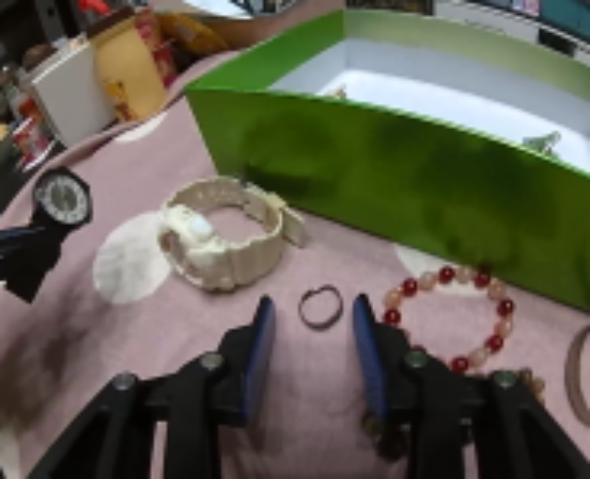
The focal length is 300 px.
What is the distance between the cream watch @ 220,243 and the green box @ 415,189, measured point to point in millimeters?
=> 83 mm
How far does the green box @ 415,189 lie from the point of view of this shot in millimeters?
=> 112 mm
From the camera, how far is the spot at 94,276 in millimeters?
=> 166 mm
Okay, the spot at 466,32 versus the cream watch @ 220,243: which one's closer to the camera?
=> The cream watch @ 220,243
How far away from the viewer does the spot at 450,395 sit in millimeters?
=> 61 mm
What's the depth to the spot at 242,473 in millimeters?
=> 92 mm
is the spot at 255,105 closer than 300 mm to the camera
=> Yes
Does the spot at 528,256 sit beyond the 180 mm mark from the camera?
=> No
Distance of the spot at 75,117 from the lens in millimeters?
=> 280 mm
